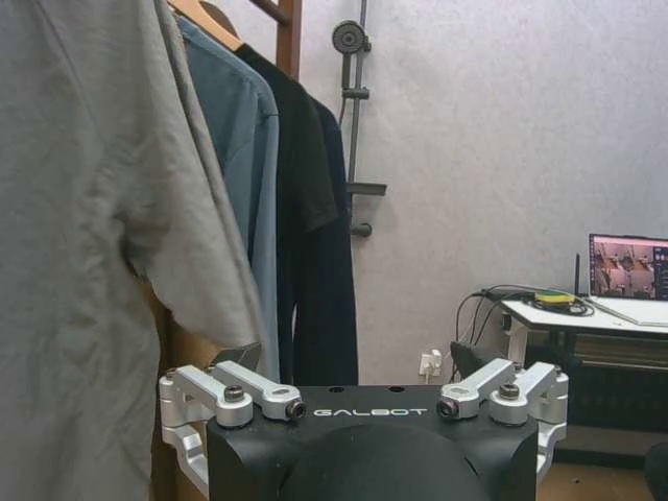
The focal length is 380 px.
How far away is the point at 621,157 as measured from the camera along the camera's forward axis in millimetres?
1474

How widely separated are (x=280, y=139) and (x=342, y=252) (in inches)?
8.08

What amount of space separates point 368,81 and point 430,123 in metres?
0.293

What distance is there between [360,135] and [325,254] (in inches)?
39.92

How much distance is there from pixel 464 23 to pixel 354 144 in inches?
24.74

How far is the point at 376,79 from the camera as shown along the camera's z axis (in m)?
1.485

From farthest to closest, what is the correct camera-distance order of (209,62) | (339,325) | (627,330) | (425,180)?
(425,180) → (627,330) → (339,325) → (209,62)

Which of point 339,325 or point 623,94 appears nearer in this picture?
point 339,325

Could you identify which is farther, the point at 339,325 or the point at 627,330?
the point at 627,330

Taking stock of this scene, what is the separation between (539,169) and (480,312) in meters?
0.611

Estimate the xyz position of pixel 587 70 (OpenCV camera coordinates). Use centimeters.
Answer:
(100.3, -68.2, 144.9)

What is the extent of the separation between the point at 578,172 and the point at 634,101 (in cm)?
33.2

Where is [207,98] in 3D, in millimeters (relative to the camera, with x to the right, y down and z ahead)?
(-151, -188, 476)

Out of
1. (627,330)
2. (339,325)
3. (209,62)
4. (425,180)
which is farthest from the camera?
(425,180)

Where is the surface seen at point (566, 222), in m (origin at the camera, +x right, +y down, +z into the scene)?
(0.955, -0.098, 1.501)

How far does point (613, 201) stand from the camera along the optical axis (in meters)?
1.489

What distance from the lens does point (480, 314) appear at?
150.8cm

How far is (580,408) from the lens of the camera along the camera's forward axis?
1.367 metres

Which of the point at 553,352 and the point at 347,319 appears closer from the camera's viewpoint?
the point at 347,319

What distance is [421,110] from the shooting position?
1.487 metres

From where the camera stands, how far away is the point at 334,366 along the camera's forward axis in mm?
631

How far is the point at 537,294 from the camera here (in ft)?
4.209

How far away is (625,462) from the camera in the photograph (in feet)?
4.993
